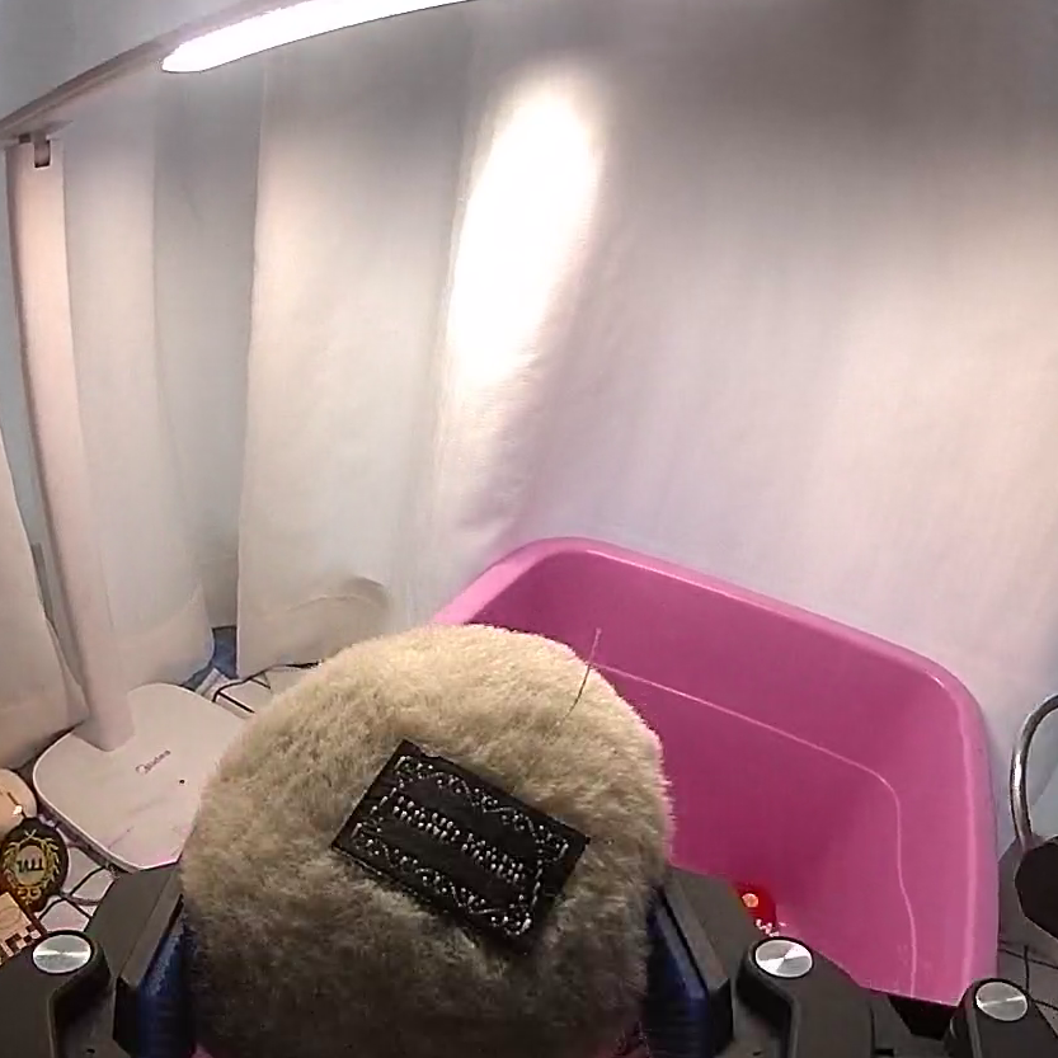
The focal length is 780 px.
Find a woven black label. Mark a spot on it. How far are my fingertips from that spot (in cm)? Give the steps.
Where the fingertips would meet: pixel (422, 811), depth ≈ 13.1 cm
Woven black label: pixel (459, 845), depth ≈ 8.3 cm
Forward = object depth - fingertip depth = 8.3 - 13.1 = -4.8 cm
Right of the fingertips ≈ 0.4 cm
Down from the fingertips ≈ -0.9 cm
Distance = sqrt(forward^2 + right^2 + down^2) = sqrt((-4.8)^2 + 0.4^2 + (-0.9)^2) = 4.9 cm
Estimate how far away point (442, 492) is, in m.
0.36
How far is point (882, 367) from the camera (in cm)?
31.4
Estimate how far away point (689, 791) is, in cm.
42.1
